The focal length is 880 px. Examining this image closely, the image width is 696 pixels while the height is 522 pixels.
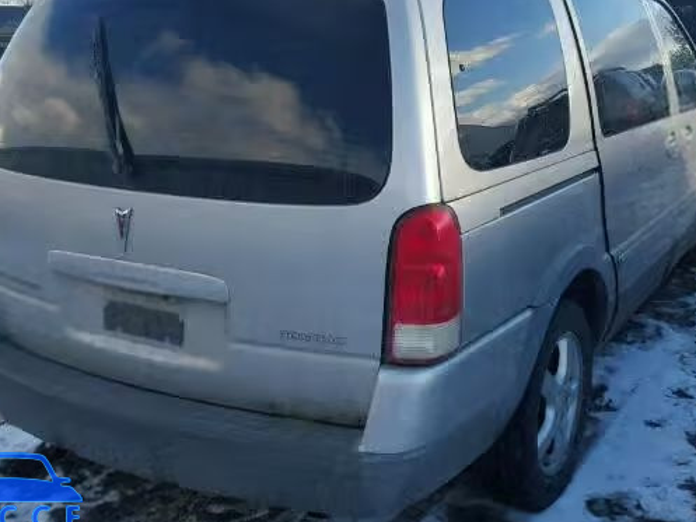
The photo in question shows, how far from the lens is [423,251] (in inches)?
90.0

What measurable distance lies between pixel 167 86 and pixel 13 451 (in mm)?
1788

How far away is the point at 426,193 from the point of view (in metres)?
2.30

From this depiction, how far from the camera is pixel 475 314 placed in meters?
2.47

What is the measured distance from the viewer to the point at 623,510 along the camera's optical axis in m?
3.13

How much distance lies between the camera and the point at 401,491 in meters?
2.36

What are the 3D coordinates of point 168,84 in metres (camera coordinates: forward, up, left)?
(2.57, 0.52, 0.52)

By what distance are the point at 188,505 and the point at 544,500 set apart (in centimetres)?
126

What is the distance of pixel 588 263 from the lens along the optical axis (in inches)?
126

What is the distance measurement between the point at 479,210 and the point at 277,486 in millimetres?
939

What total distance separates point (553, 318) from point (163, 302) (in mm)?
1301

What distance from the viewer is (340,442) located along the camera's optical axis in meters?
2.35

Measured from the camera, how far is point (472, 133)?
8.24 feet

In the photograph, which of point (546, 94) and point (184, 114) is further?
point (546, 94)

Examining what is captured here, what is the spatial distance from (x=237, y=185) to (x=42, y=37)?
3.34 ft

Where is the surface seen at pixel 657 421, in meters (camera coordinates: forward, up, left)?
(3.76, -0.69, -1.32)

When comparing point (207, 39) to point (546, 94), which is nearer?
point (207, 39)

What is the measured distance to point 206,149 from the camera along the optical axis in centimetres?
248

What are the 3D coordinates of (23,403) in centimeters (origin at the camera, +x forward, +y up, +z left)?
(283, -45, 103)

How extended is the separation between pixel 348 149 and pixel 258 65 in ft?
1.21
